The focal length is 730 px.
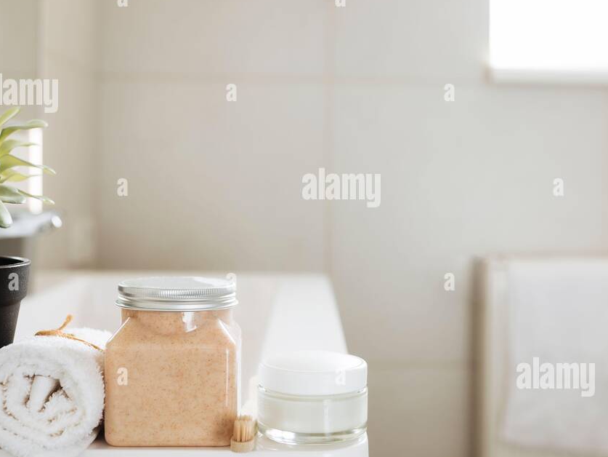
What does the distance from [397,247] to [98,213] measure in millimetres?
631

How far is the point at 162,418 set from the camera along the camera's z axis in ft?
1.46

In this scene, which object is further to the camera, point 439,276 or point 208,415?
point 439,276

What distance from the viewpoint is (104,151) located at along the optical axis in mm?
1537

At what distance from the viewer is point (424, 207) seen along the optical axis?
1.53 meters

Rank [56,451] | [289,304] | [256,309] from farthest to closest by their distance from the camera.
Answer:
[256,309] > [289,304] > [56,451]

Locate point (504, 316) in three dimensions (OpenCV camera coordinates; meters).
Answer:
(0.40, 0.17, 1.42)

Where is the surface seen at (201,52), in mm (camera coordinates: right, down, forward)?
(-212, -364, 1521)

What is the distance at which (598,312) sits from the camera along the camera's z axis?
139cm

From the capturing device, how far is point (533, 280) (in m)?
1.40

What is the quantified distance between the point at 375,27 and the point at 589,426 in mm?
909

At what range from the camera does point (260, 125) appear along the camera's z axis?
5.01ft

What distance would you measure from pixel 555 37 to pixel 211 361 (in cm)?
141

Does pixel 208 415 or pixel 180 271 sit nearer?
pixel 208 415

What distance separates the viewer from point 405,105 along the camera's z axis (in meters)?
1.52

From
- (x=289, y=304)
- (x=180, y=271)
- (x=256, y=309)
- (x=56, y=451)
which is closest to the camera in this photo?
(x=56, y=451)

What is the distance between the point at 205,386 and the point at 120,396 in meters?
0.05

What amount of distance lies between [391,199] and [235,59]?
1.43 ft

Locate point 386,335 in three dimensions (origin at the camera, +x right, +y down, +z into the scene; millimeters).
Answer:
(174, 227, 1539)

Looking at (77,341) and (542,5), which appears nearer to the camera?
(77,341)

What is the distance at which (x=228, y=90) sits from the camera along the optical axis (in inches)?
59.9

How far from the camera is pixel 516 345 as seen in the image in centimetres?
140

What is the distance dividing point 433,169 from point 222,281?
3.63 ft
